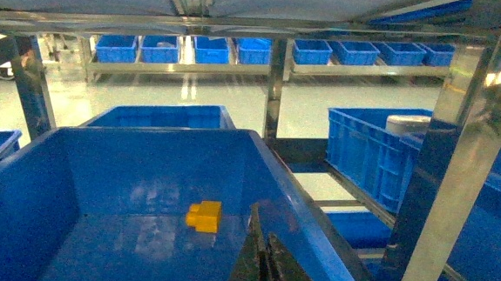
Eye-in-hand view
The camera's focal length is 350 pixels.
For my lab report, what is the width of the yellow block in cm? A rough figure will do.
6
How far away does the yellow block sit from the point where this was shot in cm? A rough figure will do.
61
